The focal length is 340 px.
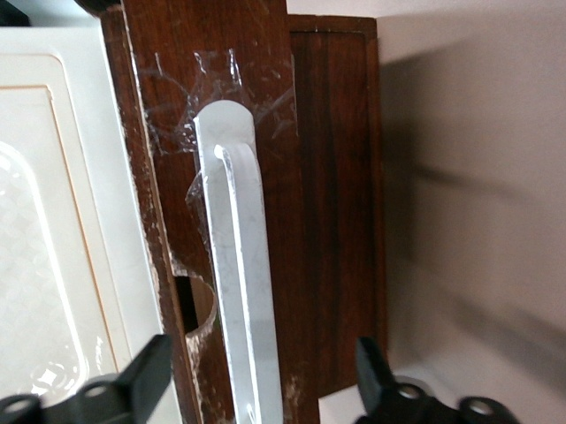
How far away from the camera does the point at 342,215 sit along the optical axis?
308 mm

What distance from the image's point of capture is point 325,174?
0.964 feet

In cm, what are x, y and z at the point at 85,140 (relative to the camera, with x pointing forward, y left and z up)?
(23.9, 14.1, 5.4)

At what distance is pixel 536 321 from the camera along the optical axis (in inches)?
7.85

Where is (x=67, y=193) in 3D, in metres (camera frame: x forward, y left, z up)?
(0.243, 0.155, 0.017)

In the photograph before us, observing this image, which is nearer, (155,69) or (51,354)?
(155,69)

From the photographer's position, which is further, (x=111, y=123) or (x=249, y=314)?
(x=111, y=123)

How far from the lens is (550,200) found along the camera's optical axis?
18.0 centimetres

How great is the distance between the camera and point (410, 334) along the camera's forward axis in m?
0.319

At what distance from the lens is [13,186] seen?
9.14 inches

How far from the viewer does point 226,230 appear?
0.180m

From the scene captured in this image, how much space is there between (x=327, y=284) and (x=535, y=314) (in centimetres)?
16.0

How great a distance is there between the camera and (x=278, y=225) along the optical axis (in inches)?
7.73

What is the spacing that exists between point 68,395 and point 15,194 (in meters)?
0.163

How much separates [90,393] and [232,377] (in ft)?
0.383

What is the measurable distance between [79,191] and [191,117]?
129mm

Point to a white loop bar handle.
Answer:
[237, 266]

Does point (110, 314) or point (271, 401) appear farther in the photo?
point (110, 314)
